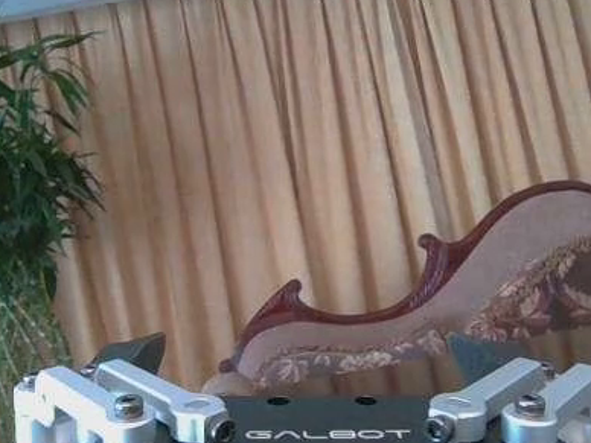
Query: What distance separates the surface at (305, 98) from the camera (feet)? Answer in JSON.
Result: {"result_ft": 9.7}
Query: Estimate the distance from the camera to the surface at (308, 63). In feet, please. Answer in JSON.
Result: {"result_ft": 9.7}
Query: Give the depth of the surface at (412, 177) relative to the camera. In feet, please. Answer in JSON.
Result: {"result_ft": 9.5}
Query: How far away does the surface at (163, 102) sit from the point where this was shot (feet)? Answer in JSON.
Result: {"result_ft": 9.6}
